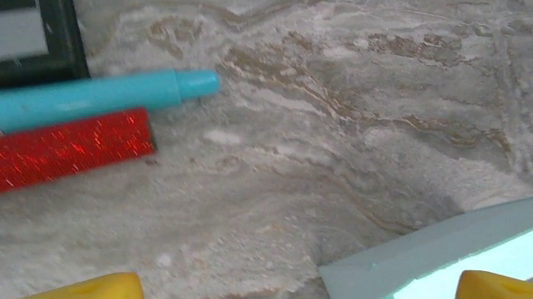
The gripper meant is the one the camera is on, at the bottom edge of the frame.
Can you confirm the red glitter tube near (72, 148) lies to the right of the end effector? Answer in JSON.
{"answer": false}
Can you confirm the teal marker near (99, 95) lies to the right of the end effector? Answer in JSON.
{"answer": false}
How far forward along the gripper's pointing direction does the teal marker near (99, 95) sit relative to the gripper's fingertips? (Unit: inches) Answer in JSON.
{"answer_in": 7.9}
